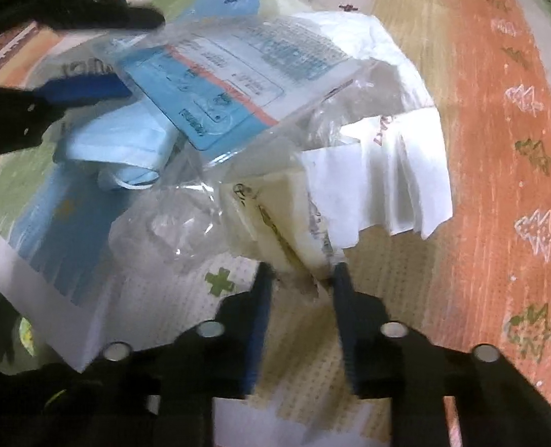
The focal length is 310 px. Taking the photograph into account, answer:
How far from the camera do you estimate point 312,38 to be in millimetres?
127

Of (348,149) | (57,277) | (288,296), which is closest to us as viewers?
(348,149)

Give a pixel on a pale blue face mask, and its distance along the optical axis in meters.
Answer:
(122, 145), 0.135 meters

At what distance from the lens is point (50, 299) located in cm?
17.9

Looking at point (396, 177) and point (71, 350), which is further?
point (71, 350)

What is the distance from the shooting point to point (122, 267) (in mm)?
177

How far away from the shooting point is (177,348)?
74 millimetres

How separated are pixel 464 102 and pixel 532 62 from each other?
5.74 inches

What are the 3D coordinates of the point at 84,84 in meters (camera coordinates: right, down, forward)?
(-0.101, -0.069, 0.128)

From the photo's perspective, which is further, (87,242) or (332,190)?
(87,242)

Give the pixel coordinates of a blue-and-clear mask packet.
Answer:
(228, 79)

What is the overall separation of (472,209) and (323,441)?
0.531 ft

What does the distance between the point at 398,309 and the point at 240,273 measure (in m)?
0.085

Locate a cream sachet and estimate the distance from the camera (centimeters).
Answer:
[274,221], 10.4 centimeters

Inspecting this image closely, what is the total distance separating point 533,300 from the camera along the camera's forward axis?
14.1cm

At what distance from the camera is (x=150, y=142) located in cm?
13.0

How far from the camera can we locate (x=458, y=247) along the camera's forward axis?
15.9 centimetres

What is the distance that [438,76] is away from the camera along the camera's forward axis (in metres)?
0.215

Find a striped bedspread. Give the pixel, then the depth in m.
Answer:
(507, 89), 0.205 m

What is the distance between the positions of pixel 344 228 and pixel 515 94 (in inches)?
8.79

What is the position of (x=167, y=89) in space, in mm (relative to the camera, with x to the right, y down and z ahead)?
(-44, -52, 110)
